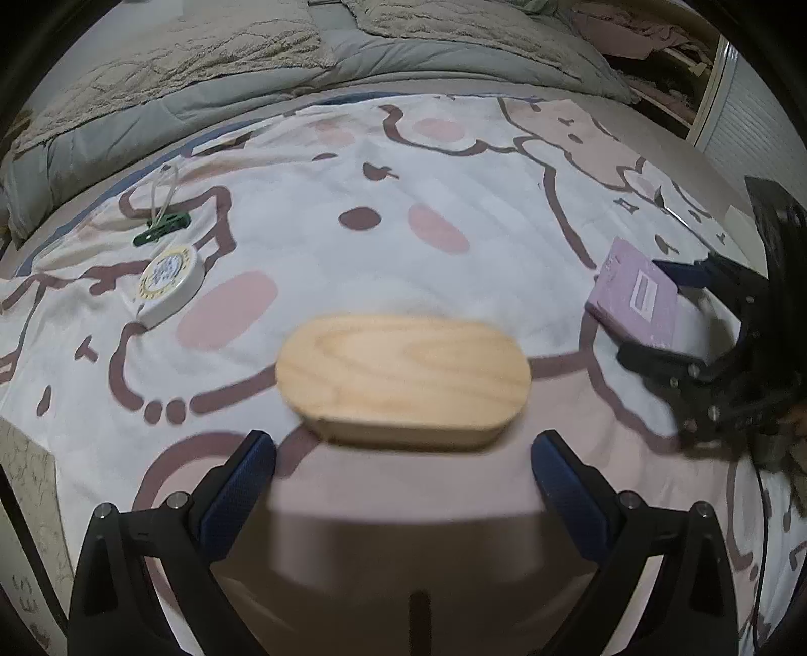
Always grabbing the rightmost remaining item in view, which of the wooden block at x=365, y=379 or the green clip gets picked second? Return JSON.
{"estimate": "the green clip"}
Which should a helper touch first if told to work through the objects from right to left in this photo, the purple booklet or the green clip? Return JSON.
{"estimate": "the purple booklet"}
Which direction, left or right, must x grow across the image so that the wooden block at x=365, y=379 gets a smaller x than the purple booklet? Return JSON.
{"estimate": "right"}
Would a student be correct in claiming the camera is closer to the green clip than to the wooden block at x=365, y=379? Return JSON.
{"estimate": "no"}
